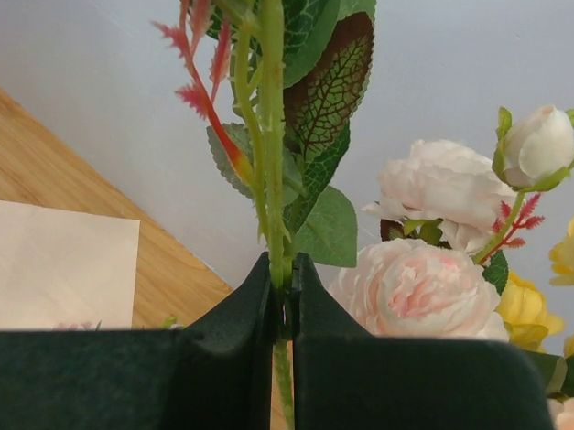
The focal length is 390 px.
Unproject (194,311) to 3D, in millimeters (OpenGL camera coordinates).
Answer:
(-123, -129, -531)

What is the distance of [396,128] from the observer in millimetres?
353

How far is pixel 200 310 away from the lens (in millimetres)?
534

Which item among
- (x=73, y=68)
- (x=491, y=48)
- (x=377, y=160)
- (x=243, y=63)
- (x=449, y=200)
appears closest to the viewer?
(x=243, y=63)

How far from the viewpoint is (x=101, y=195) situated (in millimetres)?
572

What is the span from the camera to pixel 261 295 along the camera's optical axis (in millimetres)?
99

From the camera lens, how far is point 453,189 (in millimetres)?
175

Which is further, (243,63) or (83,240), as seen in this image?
(83,240)

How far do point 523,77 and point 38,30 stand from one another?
55.2 centimetres

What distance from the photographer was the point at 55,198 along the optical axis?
1.763ft

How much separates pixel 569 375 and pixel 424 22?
0.865 ft

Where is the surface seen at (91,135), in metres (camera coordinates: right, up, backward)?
(-0.273, 0.111, -0.559)

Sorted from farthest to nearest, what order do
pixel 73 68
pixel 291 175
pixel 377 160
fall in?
pixel 73 68, pixel 377 160, pixel 291 175

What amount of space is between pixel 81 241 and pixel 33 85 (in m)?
0.239

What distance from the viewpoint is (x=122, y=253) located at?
1.746 ft

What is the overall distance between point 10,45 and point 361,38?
0.619 m

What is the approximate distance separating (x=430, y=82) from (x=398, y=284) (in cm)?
23.3

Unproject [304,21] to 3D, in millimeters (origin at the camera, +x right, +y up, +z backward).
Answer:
(4, 47, -94)

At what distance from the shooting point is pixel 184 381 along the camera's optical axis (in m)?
0.037

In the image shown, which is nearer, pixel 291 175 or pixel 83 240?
pixel 291 175

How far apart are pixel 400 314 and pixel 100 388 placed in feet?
0.426

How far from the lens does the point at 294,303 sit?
0.096 meters

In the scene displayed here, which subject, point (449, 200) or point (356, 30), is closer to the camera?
point (356, 30)
